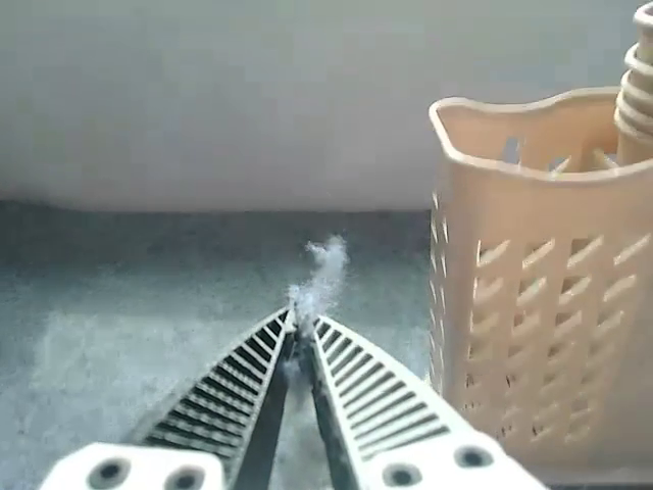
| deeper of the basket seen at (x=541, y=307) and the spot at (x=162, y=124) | the spot at (x=162, y=124) |
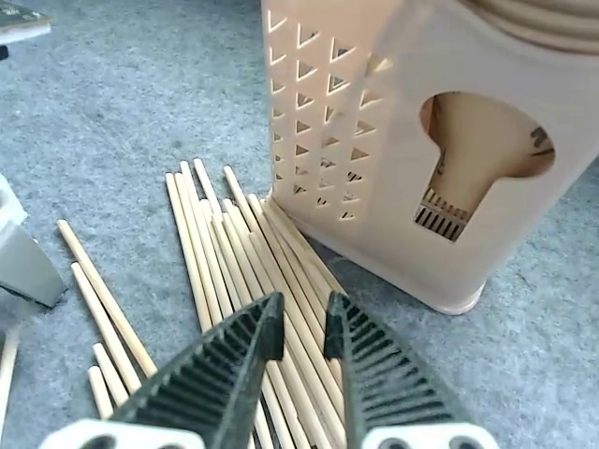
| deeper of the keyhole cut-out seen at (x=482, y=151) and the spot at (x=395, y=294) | the spot at (x=395, y=294) |
